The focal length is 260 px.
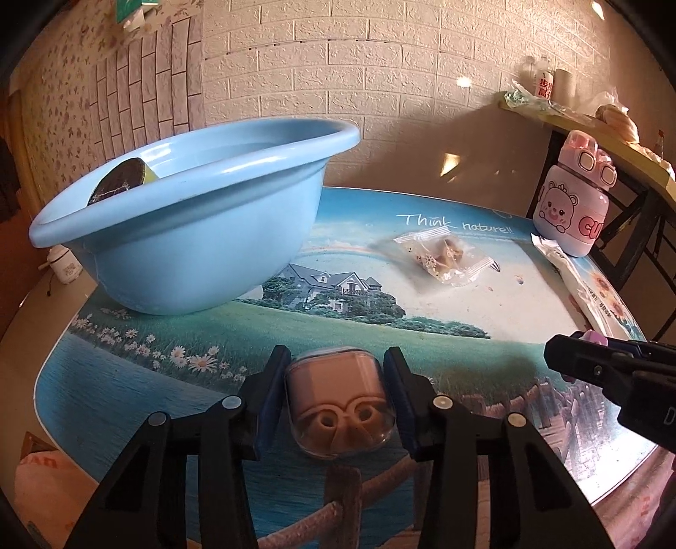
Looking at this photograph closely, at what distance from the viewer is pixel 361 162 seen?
710 millimetres

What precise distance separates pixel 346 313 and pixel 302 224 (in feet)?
0.201

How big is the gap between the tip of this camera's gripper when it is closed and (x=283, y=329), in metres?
0.036

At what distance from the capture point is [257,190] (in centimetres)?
10.1

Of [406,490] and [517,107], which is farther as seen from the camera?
[517,107]

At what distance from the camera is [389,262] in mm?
200

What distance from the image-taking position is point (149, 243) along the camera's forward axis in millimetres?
83

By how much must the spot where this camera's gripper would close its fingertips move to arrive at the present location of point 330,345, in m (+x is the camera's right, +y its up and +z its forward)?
(-0.004, 0.003, 0.009)

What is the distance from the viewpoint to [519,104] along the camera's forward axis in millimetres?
355

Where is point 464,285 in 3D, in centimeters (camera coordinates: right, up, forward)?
(9.7, 0.1, 18.1)

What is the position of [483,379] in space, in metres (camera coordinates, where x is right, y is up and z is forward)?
(0.081, -0.051, 0.121)

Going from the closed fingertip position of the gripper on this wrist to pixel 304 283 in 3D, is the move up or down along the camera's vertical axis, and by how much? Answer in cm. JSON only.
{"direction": "up", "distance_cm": 3.7}

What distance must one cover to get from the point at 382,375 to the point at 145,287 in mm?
121

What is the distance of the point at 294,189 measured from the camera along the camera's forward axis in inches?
4.84

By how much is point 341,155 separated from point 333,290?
0.655 metres

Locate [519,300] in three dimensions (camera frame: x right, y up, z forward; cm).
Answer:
(14.6, -1.1, 17.2)

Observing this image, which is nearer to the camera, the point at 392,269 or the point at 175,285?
the point at 175,285

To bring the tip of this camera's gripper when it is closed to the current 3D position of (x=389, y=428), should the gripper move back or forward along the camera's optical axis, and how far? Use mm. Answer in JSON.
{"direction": "back", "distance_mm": 43}

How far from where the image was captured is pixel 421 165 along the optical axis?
69.0 centimetres

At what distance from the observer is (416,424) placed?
0.069 metres

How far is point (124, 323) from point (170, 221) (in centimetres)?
11.9

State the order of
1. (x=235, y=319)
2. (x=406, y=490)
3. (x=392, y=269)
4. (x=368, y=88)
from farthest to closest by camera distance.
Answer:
(x=368, y=88), (x=392, y=269), (x=235, y=319), (x=406, y=490)

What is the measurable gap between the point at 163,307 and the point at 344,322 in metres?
0.107

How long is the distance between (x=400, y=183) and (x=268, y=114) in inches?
17.77

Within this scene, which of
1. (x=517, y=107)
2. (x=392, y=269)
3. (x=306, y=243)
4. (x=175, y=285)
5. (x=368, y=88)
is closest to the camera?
(x=175, y=285)

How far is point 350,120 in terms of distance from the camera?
624 millimetres
